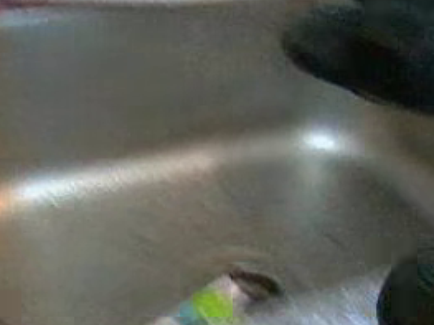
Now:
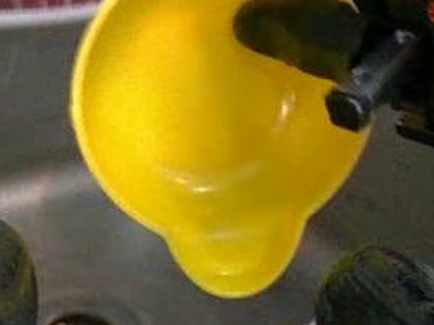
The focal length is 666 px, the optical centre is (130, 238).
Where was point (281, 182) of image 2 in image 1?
moved
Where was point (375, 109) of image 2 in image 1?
moved
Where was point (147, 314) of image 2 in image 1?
[312, 274]
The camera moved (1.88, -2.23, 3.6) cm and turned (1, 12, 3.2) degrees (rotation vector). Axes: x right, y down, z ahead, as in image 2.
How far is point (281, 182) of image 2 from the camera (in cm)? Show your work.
Match in image 1: it moved, so can't triangulate
Depth by eye ≈ 25.4 cm
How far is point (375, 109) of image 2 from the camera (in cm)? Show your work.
Match in image 1: it moved, so can't triangulate
Depth by eye ≈ 18.4 cm
